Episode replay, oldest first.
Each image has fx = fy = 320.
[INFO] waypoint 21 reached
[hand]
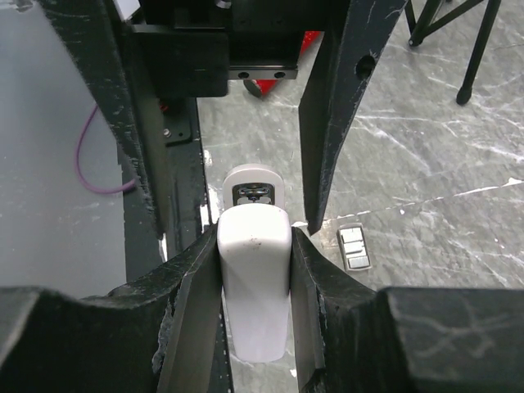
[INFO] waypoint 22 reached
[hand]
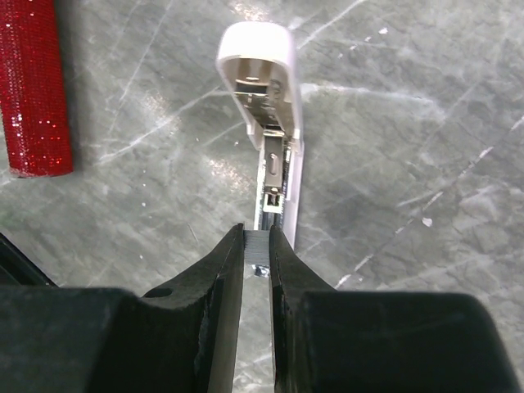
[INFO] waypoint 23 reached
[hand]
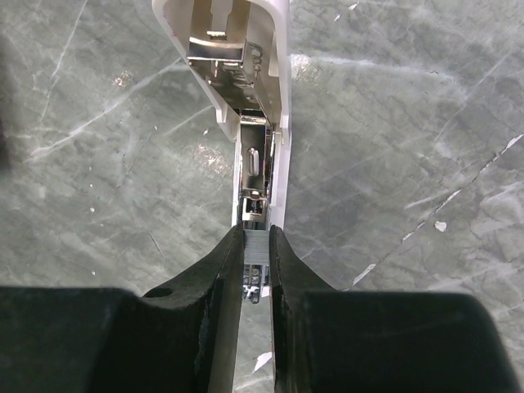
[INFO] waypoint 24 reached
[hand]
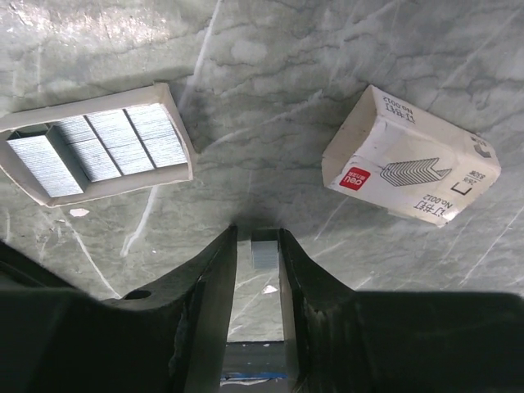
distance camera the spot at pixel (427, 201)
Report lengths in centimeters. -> 11.9
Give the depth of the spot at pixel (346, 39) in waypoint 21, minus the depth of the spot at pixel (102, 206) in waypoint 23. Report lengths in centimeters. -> -8.7
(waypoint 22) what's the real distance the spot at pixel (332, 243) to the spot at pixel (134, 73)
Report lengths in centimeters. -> 19.1
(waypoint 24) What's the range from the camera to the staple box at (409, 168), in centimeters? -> 10.7
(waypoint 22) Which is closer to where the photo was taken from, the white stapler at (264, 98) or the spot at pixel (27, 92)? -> white stapler at (264, 98)
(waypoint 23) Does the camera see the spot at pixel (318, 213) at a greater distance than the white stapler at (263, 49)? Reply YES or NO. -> YES.
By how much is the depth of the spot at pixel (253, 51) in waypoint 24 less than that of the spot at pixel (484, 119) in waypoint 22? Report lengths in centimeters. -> 10.7
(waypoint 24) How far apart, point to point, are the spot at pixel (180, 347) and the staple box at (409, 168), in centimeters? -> 8.7
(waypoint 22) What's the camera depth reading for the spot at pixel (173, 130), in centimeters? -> 23.8
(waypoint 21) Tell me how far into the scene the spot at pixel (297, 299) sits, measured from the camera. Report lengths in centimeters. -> 10.7
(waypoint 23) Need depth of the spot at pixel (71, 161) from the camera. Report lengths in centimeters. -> 19.5
